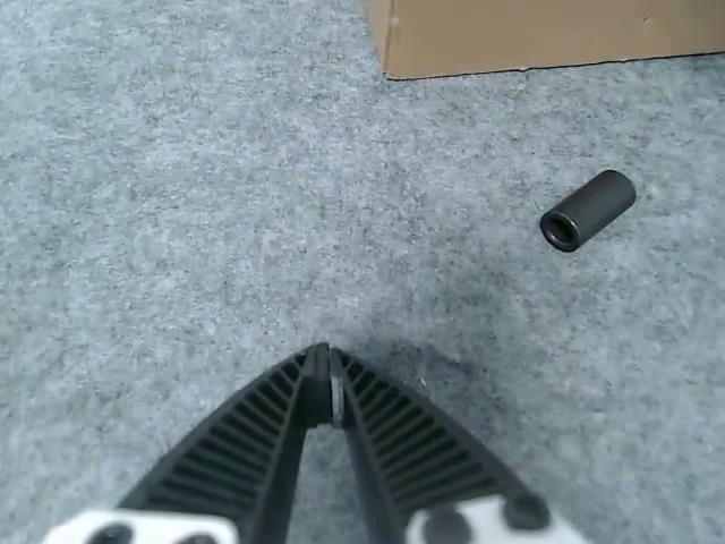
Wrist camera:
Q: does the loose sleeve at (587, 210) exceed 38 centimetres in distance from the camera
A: no
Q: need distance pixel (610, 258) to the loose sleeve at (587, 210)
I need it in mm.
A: They're about 25 millimetres apart.
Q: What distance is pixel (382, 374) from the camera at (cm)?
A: I'd say 11.5 centimetres.
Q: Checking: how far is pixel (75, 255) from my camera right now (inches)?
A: 7.4 inches, roughly.
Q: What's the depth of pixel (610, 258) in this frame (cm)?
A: Roughly 20.1 centimetres from the viewpoint.
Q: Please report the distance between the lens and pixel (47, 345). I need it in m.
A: I'd estimate 0.173 metres.
